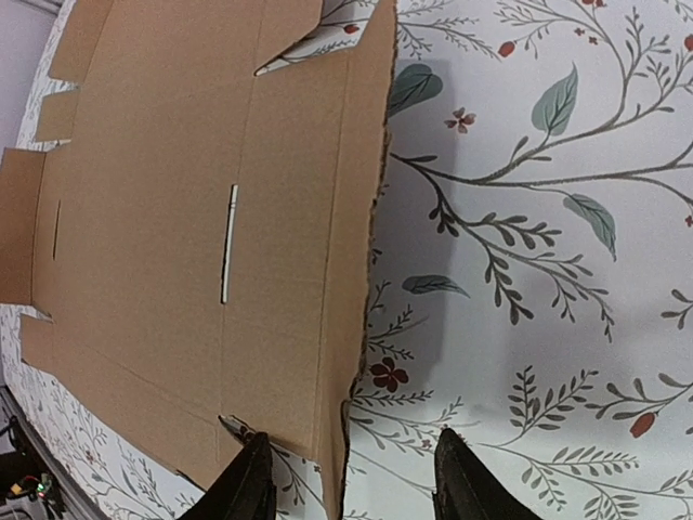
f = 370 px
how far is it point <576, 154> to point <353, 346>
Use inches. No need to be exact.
approximately 4 in
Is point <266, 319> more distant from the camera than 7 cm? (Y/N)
Y
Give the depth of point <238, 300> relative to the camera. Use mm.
approximately 172 mm
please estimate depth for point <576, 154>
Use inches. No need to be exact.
approximately 4 in
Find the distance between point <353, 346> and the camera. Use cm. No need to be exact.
approximately 14 cm
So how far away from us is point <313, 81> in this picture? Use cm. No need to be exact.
approximately 16 cm
